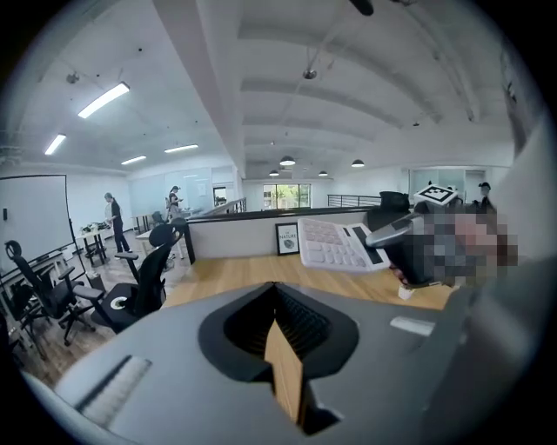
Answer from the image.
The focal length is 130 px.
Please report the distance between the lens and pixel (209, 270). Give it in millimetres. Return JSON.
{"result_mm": 658}

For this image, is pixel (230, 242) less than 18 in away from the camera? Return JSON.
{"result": false}

